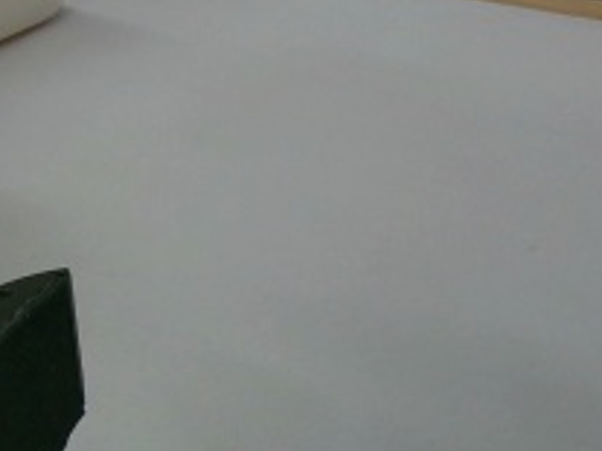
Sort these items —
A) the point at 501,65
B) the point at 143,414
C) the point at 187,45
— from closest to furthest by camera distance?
the point at 143,414 < the point at 501,65 < the point at 187,45

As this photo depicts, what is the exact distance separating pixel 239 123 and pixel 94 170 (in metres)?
0.070

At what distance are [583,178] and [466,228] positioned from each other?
0.195ft

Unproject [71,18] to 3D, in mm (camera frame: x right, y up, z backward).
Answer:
(-148, 133, -413)

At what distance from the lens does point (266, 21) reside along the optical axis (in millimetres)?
395

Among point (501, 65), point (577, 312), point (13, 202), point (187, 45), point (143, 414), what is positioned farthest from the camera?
point (187, 45)

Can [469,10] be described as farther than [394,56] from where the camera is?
Yes

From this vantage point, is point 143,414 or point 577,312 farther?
point 577,312

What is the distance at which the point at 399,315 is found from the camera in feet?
0.655

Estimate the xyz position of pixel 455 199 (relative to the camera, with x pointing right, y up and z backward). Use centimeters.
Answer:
(6.0, 1.0, -24.7)

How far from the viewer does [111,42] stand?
380 mm

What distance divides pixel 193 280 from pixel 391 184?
0.296 ft

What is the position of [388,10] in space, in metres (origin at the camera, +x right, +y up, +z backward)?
(0.054, 0.134, -0.401)

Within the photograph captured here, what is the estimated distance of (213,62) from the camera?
35.1 cm

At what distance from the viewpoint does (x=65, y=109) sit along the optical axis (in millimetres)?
317

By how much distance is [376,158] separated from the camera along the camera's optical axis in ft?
0.889

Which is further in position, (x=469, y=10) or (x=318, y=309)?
(x=469, y=10)

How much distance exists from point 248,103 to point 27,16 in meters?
0.170

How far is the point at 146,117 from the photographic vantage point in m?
0.307

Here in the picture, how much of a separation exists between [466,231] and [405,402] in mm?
80

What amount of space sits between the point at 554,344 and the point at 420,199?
0.081 metres

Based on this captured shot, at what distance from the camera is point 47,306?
0.282 feet

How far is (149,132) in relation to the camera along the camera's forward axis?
0.970 ft
